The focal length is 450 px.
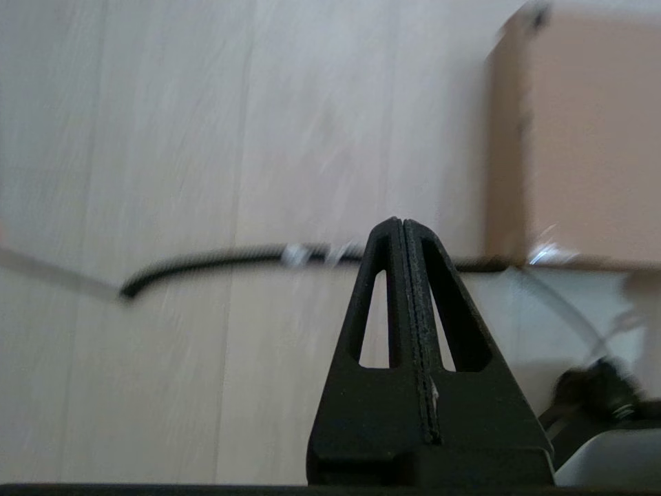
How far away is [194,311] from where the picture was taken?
0.611 m

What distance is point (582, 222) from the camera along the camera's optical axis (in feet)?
1.538

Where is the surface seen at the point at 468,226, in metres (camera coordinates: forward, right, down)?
(0.604, 0.190, -0.030)

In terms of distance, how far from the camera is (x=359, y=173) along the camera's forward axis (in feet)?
1.990

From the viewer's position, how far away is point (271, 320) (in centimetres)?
61.2

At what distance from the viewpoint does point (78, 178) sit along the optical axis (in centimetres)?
60.6

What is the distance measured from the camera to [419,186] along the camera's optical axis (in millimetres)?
605

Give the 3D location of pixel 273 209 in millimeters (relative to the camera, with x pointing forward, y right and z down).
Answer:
(609, -76, -52)

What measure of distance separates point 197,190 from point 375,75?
0.284 m

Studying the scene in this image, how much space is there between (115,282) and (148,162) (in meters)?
0.165

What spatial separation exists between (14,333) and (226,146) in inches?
14.46

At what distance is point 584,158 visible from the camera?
48.1 cm

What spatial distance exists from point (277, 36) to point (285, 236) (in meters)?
0.265

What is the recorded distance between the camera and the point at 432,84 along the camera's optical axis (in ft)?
1.965
